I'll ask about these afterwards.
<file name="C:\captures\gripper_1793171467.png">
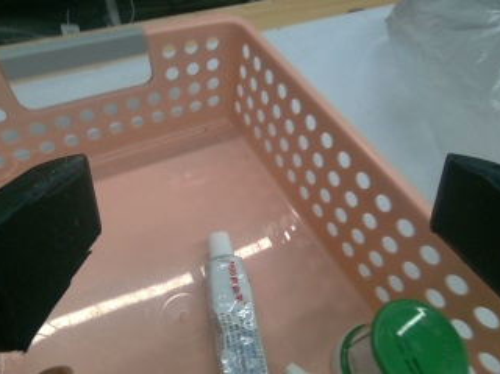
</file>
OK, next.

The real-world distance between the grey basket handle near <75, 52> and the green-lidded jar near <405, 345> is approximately 22 centimeters.
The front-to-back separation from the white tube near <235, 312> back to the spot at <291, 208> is 6 centimeters.
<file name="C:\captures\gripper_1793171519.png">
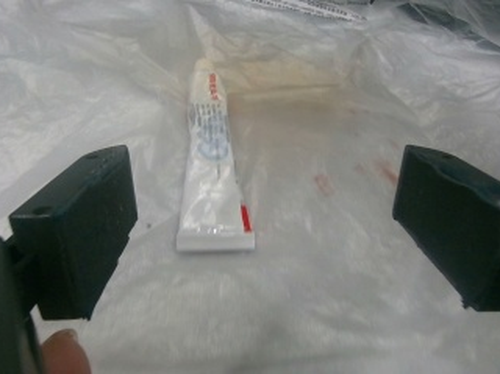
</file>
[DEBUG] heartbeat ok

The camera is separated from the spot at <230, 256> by 15 centimeters.
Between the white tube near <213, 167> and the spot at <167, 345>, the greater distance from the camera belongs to the white tube near <213, 167>.
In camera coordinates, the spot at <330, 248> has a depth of 16 centimeters.
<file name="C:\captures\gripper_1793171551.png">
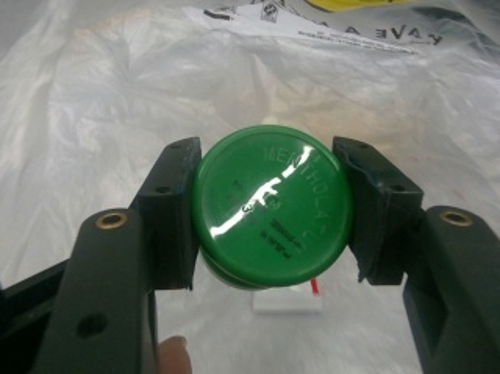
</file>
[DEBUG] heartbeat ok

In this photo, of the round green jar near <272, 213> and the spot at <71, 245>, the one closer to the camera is the round green jar near <272, 213>.
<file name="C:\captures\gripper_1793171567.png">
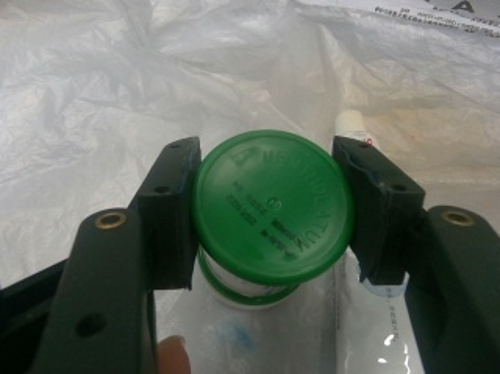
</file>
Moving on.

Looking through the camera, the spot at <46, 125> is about 17 centimeters away.
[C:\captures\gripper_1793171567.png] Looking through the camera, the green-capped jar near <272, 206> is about 8 centimeters away.
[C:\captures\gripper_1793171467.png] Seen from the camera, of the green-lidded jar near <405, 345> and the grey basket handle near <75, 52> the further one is the grey basket handle.
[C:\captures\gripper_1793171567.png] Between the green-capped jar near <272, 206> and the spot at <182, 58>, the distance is 14 centimeters.
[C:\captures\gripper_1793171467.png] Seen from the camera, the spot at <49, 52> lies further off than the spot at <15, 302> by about 13 centimeters.
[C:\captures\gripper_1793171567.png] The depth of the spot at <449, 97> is 19 centimeters.
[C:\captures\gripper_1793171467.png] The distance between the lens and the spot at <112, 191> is 23 centimeters.
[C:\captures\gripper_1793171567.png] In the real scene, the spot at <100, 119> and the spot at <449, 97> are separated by 19 centimeters, point to point.
